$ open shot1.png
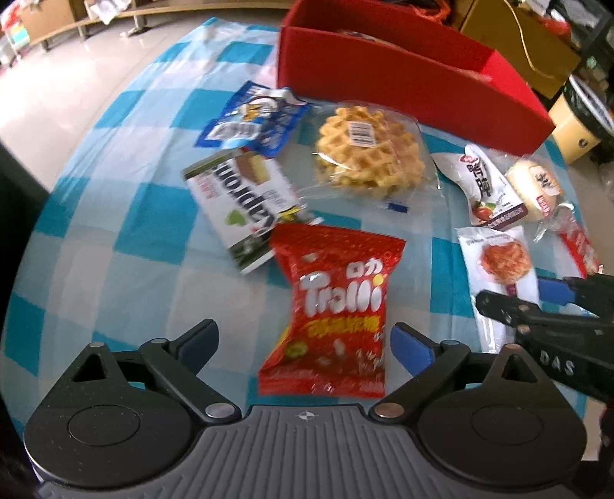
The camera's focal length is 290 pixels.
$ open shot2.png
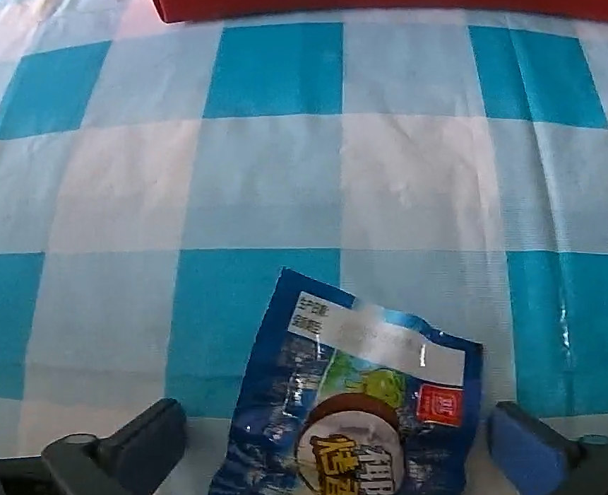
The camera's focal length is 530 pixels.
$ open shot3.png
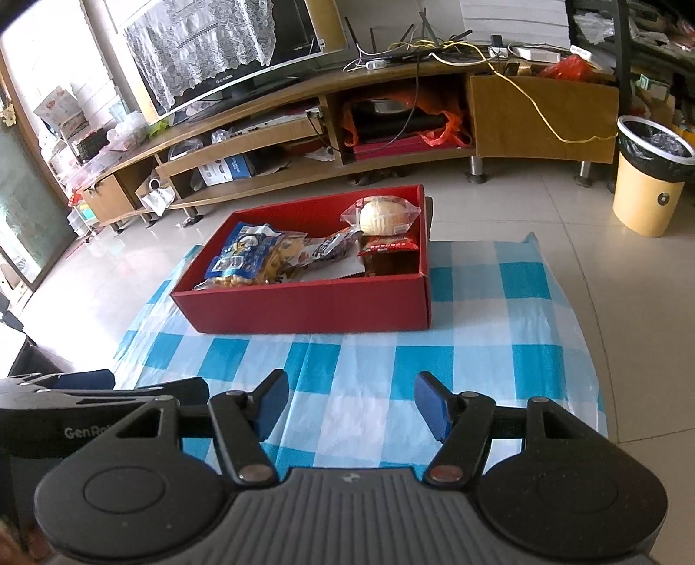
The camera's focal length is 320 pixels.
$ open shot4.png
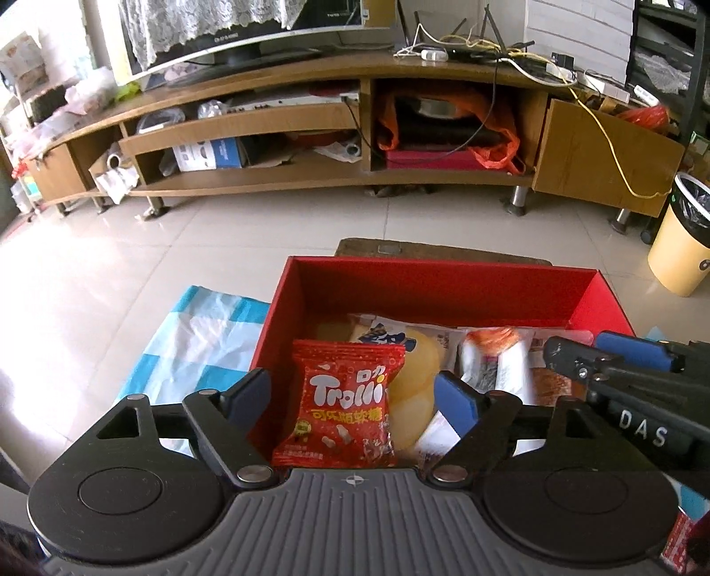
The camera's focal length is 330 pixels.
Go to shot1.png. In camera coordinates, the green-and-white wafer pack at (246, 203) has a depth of 7 inches.
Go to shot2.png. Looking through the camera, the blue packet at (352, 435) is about 5 inches away.
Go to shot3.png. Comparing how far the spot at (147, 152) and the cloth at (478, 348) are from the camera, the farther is the spot at (147, 152).
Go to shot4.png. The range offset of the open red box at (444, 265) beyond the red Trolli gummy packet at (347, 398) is 2 inches.
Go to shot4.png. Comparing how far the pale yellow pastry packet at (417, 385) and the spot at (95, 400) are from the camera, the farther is the spot at (95, 400).
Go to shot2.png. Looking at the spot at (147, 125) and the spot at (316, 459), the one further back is the spot at (147, 125).
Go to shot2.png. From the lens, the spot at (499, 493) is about 5 inches away.
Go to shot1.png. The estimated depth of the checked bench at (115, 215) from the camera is 7 inches.
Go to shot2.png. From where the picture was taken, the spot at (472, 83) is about 8 inches away.
